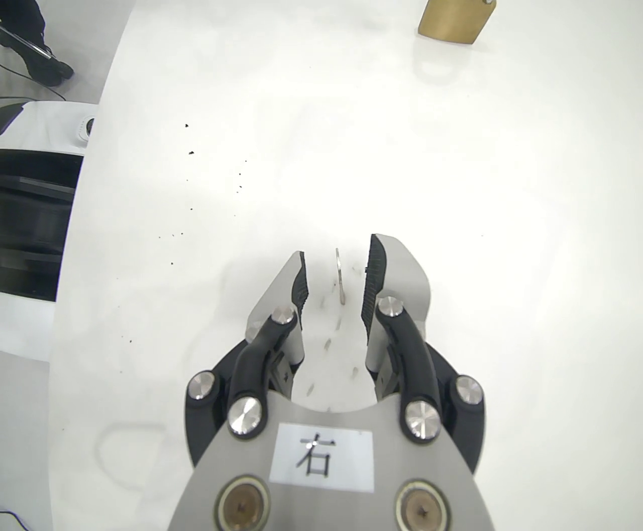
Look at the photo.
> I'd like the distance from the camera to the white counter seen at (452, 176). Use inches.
approximately 6.0 in
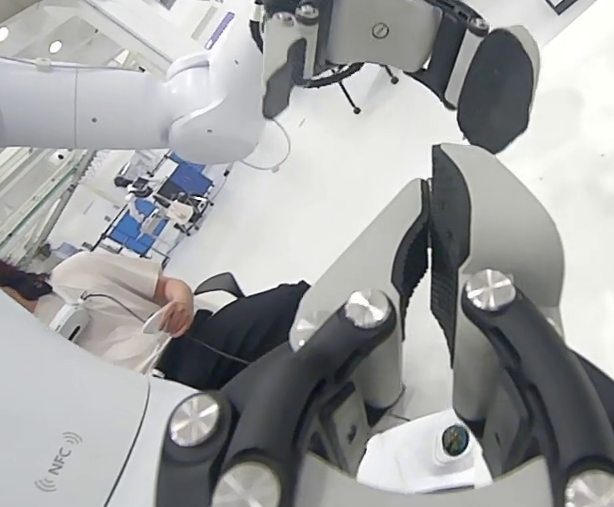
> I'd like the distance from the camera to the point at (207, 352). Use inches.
approximately 52.1 in
